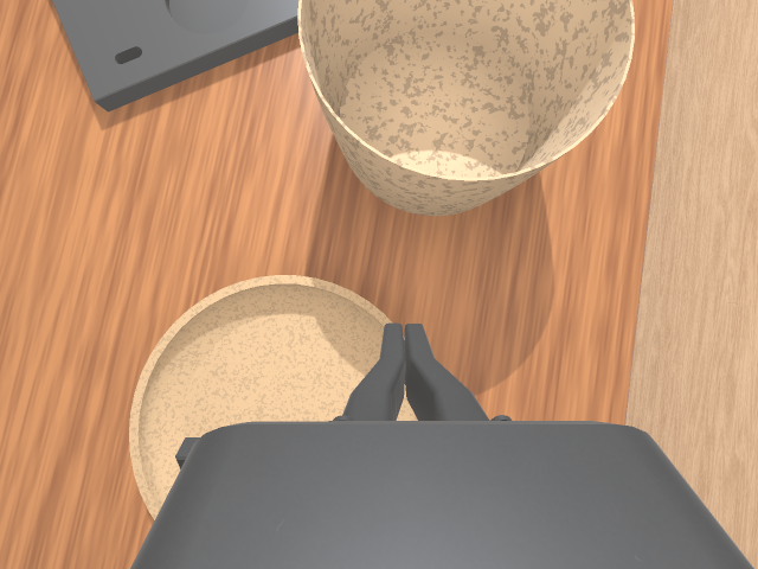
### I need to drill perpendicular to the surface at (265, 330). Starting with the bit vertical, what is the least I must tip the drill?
0 degrees

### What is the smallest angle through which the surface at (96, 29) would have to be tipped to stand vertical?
90 degrees

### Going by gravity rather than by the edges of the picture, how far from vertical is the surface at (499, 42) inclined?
8 degrees

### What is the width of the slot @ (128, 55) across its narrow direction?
6 mm

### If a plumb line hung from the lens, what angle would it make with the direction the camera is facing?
5 degrees

